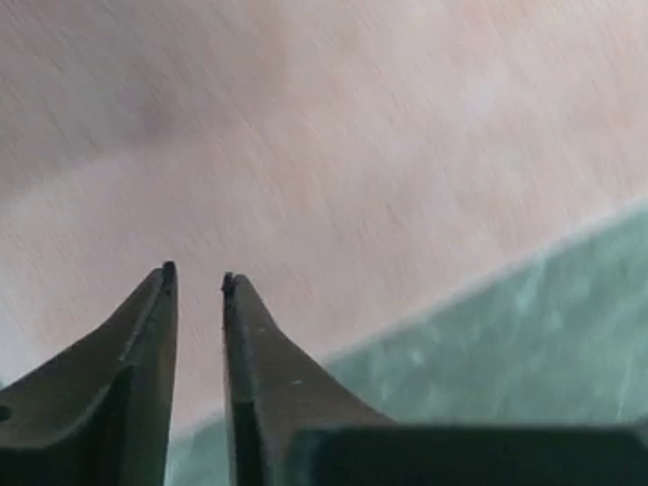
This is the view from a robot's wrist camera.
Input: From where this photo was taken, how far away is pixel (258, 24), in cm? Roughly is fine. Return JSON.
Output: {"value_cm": 18}
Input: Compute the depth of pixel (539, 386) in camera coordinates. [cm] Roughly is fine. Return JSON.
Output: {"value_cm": 33}
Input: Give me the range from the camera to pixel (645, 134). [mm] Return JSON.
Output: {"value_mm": 251}
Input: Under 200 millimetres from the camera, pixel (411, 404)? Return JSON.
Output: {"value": false}
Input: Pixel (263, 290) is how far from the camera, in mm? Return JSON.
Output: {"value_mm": 234}
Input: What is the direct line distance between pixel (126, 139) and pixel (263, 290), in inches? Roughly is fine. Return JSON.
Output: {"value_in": 3}
